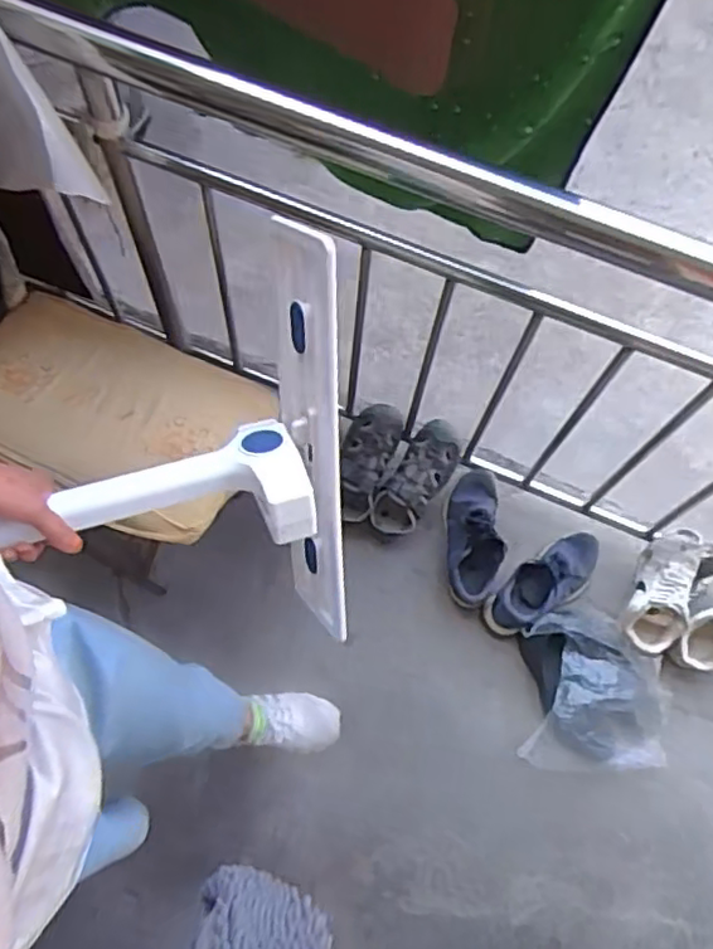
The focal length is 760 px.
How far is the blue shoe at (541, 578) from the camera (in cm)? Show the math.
Opposite edges: (483, 621), (598, 545)
True span across the view ≈ 28.2 cm
Span in the image = √((598 - 483)² + (621 - 545)²) = 138 px
Depth = focal length · true span / span in the image = 760 · 28.2 / 138 = 155.3 cm
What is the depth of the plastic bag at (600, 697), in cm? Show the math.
Opposite edges: (580, 602), (580, 770)
True span across the view ≈ 32.4 cm
Span in the image = 770 - 602 = 168 px
Depth = focal length · true span / span in the image = 760 · 32.4 / 168 = 146.6 cm
